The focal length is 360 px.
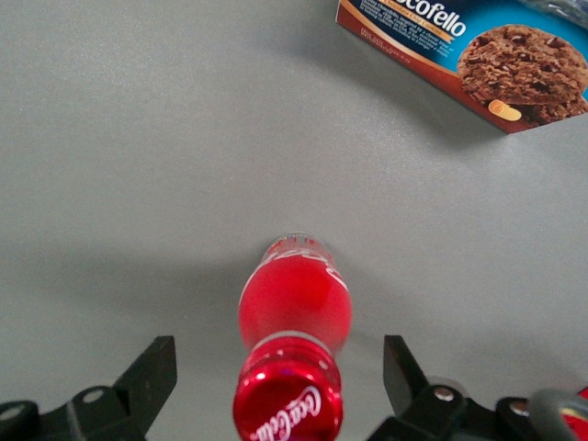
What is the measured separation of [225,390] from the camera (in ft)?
0.921

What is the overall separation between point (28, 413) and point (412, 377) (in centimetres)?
10.8

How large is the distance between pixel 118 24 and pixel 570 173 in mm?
356

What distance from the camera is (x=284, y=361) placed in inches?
3.54

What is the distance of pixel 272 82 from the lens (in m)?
0.262

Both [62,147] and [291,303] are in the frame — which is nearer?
[291,303]

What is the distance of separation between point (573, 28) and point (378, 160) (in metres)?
0.132

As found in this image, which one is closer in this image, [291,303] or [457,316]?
[291,303]

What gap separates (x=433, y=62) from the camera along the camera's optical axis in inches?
9.23

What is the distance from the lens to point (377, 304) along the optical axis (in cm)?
27.4

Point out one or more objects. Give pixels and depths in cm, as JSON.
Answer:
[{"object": "coke bottle", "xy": [294, 358], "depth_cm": 9.1}]

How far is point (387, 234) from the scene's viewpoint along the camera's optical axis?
27.0 centimetres

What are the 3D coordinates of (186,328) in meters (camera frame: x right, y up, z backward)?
(-0.088, -0.085, -0.277)

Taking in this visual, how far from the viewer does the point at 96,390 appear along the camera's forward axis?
0.103 meters

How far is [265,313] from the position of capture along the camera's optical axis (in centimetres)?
13.5

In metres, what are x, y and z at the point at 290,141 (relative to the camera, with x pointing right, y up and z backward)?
(-0.006, 0.060, -0.265)

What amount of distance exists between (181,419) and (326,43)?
1.029ft

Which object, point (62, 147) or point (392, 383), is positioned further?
point (62, 147)
